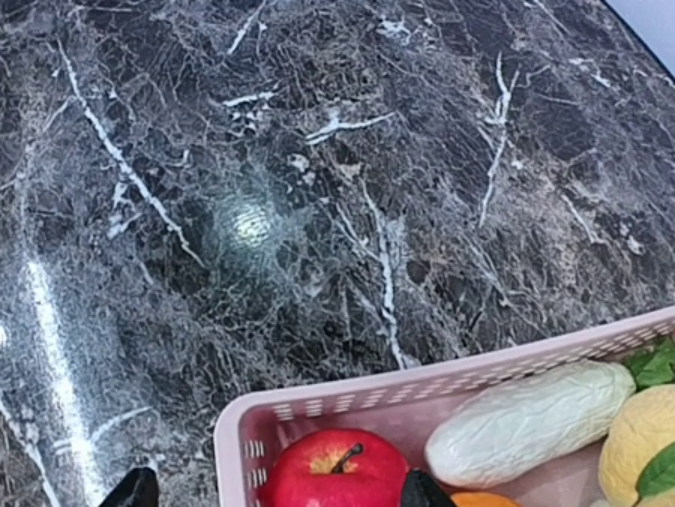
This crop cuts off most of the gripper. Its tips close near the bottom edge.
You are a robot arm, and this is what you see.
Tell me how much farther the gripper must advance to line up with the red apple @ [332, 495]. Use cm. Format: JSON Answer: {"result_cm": 7.1}
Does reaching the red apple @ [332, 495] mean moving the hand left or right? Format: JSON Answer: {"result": "right"}
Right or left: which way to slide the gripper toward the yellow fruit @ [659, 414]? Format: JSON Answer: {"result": "right"}
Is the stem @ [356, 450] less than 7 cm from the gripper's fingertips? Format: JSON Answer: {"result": false}
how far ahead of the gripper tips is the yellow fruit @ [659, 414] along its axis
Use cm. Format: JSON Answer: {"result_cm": 7.2}
